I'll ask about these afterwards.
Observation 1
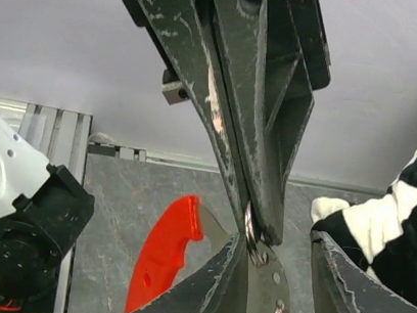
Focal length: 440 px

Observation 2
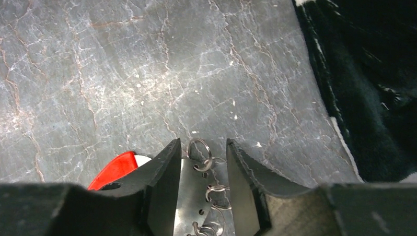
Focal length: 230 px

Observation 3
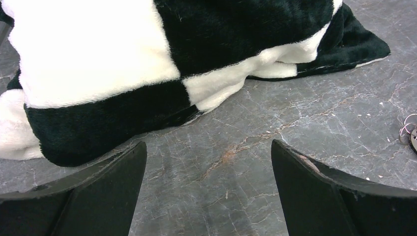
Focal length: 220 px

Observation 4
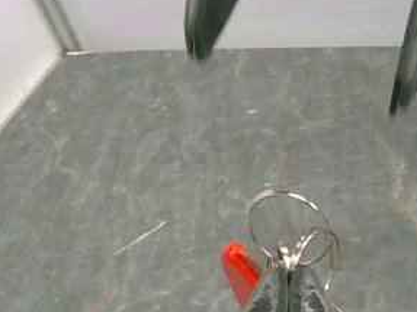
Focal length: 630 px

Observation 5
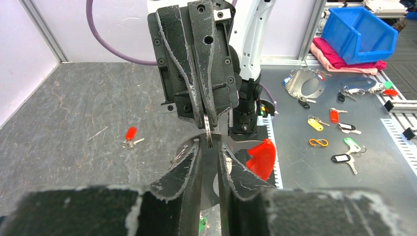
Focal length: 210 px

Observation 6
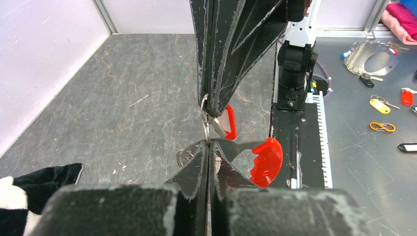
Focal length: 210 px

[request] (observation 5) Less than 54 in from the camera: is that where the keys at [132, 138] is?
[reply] yes
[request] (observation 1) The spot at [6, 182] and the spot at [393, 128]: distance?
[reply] 26.4 in
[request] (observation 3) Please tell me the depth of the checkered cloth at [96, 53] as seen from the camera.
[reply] 5.0 in
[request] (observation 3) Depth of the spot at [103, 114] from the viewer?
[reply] 5.8 in
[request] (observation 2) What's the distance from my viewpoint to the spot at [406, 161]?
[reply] 5.6 in
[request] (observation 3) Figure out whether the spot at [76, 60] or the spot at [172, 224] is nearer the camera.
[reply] the spot at [76, 60]
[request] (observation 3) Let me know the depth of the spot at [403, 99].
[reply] 9.8 in
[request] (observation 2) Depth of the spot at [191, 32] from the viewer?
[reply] 6.8 in
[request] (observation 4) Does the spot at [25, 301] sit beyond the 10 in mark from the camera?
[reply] yes
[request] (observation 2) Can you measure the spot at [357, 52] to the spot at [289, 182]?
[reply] 4.4 in
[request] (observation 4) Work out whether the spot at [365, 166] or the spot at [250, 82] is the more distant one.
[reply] the spot at [250, 82]
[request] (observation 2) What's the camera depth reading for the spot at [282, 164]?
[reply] 6.5 in
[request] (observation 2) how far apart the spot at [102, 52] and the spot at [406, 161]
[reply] 8.8 in
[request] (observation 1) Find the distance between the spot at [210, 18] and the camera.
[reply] 6.1 in
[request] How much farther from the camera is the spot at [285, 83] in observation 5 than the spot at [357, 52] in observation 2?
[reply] 24.4 in
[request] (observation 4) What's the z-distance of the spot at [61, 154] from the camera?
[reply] 34.4 in
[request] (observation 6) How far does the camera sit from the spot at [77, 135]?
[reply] 23.2 in
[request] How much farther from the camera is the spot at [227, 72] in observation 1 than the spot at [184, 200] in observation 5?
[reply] 3.6 in
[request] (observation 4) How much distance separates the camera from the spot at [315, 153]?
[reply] 29.1 in
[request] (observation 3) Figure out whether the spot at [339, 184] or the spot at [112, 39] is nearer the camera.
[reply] the spot at [339, 184]
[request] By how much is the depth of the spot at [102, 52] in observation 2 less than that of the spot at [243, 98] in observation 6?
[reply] 16.8 in
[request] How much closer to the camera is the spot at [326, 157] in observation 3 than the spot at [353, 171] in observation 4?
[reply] 19.1 in
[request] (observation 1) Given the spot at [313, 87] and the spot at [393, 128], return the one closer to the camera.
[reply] the spot at [313, 87]
